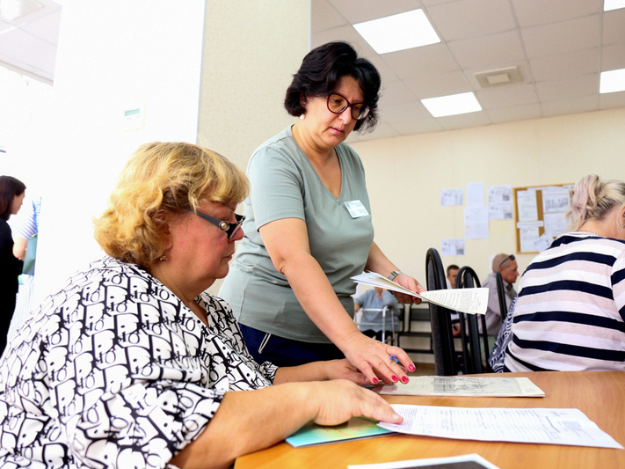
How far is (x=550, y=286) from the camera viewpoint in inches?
56.2

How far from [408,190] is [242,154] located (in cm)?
471

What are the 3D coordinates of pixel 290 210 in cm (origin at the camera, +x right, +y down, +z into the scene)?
(-5, -6, 116)

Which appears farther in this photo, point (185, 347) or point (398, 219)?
point (398, 219)

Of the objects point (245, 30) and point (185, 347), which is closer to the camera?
point (185, 347)

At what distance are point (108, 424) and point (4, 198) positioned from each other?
285cm

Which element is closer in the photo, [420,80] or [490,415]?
[490,415]

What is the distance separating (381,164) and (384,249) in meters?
1.19

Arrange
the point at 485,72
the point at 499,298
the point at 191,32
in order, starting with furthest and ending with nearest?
the point at 485,72, the point at 499,298, the point at 191,32

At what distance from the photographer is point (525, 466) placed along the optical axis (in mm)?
574

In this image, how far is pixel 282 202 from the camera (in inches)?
45.9

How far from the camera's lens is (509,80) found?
16.0 feet

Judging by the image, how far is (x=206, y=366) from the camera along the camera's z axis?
2.54 feet

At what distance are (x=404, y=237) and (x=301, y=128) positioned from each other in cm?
537

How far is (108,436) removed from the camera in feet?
1.96

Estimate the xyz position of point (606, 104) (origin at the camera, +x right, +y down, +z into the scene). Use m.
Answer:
(3.31, -1.46, 5.44)

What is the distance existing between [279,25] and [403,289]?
1.97m

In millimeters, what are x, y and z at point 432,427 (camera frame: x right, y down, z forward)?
(177, 282, 716)

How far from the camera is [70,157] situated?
2264 mm

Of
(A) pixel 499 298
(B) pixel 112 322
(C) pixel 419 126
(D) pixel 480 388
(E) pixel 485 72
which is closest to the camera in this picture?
(B) pixel 112 322

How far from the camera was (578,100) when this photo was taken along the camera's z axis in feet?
17.6

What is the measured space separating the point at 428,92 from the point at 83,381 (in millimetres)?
5150

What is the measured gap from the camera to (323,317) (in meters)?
1.01
